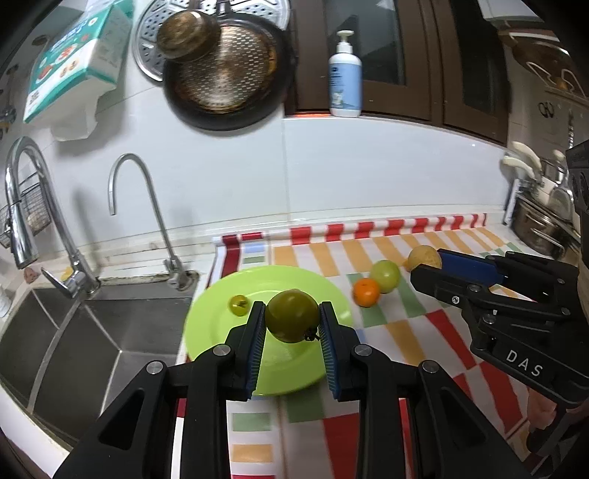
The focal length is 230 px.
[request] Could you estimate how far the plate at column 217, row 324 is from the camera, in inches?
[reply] 11.2
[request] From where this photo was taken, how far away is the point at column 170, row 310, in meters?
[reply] 0.351
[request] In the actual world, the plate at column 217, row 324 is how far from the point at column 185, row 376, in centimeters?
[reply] 23.8
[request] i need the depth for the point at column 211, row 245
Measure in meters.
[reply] 0.450
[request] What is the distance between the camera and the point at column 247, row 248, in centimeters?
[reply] 45.7
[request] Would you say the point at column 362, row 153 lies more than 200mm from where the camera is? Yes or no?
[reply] Yes
